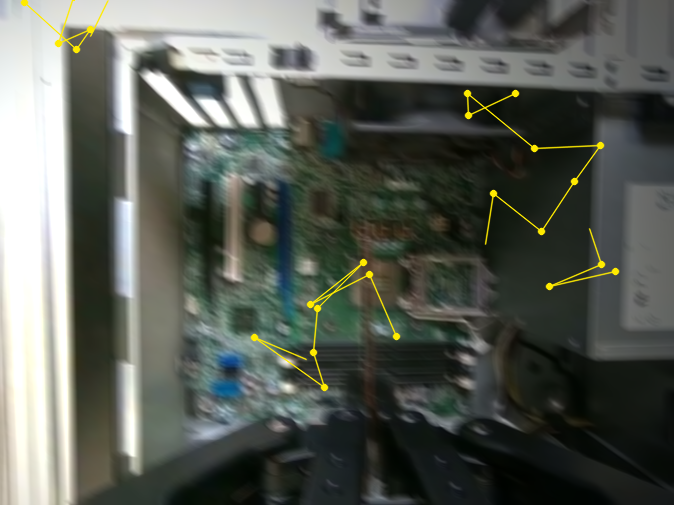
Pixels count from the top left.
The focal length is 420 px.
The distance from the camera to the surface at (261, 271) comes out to 0.351 m.
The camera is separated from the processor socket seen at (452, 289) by 0.363 m.
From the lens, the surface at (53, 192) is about 0.186 m away.
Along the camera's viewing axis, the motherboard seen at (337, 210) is 0.353 m out.
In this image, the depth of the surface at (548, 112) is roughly 0.258 m.
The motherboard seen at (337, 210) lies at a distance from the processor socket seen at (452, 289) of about 0.121 m.
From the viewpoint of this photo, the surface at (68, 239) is 0.188 m away.
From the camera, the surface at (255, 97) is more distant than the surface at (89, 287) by 0.076 m.
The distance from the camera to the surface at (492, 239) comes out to 0.346 m.
